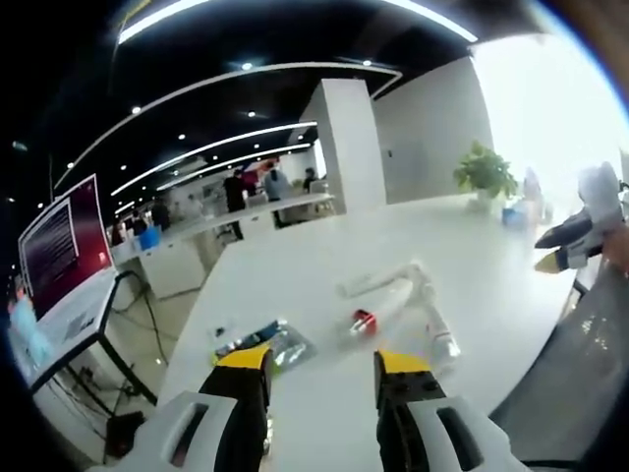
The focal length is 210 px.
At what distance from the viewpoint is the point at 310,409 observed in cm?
20.5

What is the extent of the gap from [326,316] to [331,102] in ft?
9.431

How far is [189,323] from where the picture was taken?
0.423 metres

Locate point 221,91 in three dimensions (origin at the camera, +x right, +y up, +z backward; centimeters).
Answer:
(-152.0, 241.5, -206.2)

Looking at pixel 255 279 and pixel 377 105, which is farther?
pixel 377 105

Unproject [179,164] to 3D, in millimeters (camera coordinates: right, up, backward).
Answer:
(-3808, 2386, -4078)

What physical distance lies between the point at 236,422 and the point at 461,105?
2914mm

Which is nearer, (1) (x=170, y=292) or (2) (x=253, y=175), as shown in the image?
(1) (x=170, y=292)

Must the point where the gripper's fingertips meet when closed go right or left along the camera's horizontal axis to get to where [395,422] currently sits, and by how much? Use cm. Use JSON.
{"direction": "right", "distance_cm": 2.8}

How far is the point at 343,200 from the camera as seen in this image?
280.8 centimetres

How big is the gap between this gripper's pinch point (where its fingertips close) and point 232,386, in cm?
6.9

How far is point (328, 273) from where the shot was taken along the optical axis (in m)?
0.545

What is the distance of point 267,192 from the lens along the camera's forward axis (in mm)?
3874

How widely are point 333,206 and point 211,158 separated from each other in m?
3.867

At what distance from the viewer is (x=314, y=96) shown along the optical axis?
255.5cm

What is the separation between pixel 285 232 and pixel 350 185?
1925 millimetres

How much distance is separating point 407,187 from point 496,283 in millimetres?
3122

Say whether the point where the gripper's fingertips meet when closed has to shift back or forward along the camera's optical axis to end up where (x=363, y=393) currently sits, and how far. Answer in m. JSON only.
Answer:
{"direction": "forward", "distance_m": 0.091}

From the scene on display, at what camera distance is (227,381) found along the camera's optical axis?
0.223 ft

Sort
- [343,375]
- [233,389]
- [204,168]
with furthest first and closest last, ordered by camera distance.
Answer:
1. [204,168]
2. [343,375]
3. [233,389]

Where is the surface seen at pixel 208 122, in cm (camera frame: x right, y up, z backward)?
(-223.1, 256.7, -293.0)

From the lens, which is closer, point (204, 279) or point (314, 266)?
point (314, 266)

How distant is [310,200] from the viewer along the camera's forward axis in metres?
2.667

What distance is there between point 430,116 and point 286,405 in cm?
316.1

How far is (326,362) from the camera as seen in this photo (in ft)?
0.908

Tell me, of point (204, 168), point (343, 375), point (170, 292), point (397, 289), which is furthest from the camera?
point (204, 168)

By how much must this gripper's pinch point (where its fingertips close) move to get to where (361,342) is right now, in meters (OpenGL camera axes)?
(0.059, -0.085, -0.177)
